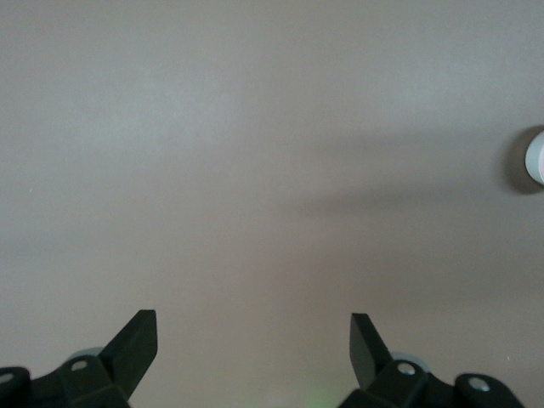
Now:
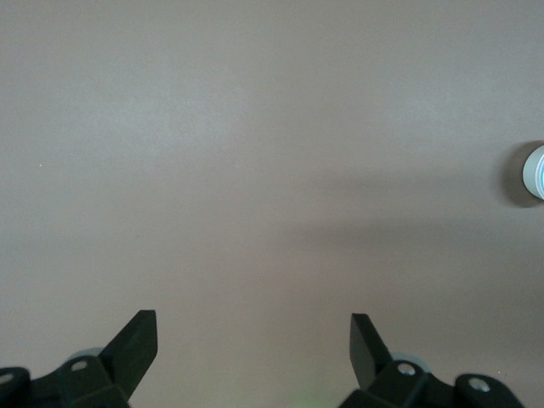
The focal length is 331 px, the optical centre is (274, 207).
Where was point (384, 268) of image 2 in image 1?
[388, 266]
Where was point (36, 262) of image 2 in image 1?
[37, 286]
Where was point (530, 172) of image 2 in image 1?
[533, 158]
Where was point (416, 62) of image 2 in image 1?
[409, 52]
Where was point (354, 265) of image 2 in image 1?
[356, 265]
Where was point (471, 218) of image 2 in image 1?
[474, 210]
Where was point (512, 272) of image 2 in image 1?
[517, 260]
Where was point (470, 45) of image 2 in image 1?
[465, 29]
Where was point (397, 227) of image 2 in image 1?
[398, 224]
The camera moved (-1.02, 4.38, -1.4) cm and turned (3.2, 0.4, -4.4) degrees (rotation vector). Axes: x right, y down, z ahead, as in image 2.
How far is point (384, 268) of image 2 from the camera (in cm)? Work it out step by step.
Match in image 1: (388, 266)
Lens distortion: small
Without the rotation = (388, 266) rotated by (-3.2, -0.4, 4.4) degrees = (381, 294)
Shift in y = 294 - 268 = 26 px
Pixels from centre = 294 - 207 = 87 px
Depth = (focal length * move down - pixels from centre * move ahead) / shift = (331 * 4.38 - 87 * (-1.4)) / 26 = (1449.78 - (-121.8)) / 26 = 1571.58 / 26 = 60.4 cm
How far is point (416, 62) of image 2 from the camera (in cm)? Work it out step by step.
Match in image 1: (409, 52)
Lens distortion: small
Without the rotation = (409, 52) rotated by (-3.2, -0.4, 4.4) degrees = (414, 85)
Shift in y = 85 - 62 = 23 px
Pixels from centre = 85 - 207 = -122 px
Depth = (focal length * move down - pixels from centre * move ahead) / shift = (331 * 4.38 - (-122) * (-1.4)) / 23 = (1449.78 - 170.8) / 23 = 1278.98 / 23 = 55.6 cm
